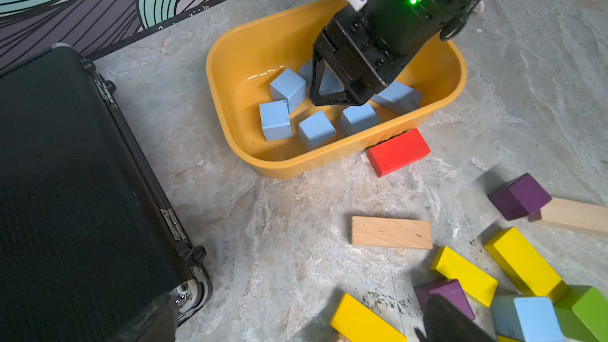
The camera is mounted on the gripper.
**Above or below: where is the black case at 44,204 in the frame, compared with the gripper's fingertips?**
above

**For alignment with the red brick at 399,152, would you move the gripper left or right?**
right

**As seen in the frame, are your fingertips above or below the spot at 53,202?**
below

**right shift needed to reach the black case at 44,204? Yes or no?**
no

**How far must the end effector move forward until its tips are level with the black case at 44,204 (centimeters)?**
about 10.6 centimeters

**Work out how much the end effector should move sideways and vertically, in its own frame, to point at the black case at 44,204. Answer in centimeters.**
left by 21.0 centimeters / down by 3.4 centimeters

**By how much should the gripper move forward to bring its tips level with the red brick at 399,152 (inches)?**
about 7.1 inches

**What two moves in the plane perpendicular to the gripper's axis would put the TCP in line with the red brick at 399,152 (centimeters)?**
right by 10.7 centimeters / down by 2.6 centimeters

